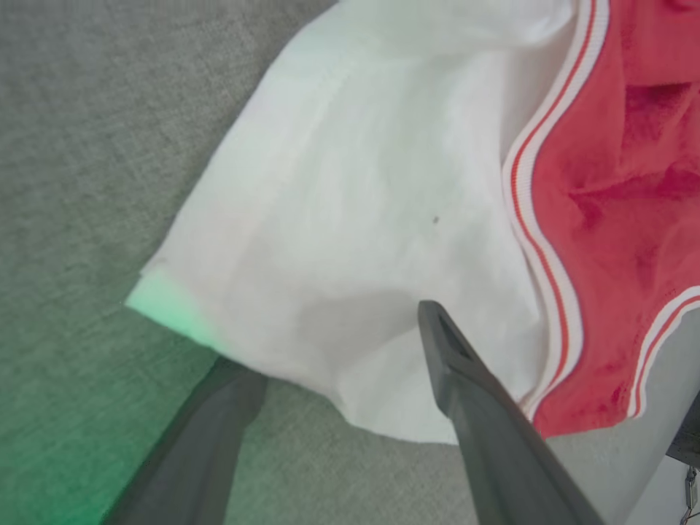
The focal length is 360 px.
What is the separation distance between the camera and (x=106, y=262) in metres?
0.08

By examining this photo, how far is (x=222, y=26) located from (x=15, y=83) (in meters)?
0.05

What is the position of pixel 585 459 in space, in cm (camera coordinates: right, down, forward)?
(12.7, 10.6, 19.1)

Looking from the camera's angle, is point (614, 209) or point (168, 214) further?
point (614, 209)

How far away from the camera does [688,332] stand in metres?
0.25

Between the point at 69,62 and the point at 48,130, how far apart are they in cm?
1.6

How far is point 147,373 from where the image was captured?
8.4 cm

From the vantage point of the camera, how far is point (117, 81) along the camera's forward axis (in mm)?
78

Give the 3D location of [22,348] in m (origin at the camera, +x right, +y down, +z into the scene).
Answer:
(-0.068, 0.018, 0.073)

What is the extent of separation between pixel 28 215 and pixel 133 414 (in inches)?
1.94

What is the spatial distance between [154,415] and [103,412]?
1.1cm

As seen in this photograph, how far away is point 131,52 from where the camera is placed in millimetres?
79

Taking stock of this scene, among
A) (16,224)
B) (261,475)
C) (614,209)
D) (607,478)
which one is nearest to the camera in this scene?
(16,224)

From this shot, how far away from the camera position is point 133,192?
0.265 ft

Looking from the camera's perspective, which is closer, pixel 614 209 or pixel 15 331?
pixel 15 331

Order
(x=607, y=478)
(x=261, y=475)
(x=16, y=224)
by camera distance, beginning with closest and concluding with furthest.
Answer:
(x=16, y=224), (x=261, y=475), (x=607, y=478)

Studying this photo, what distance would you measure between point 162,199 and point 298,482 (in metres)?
0.09

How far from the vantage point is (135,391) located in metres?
0.08

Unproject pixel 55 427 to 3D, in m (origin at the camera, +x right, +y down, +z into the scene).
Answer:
(-0.064, 0.036, 0.077)

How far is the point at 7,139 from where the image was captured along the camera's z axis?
0.07 m

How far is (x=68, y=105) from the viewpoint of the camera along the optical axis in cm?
7.4
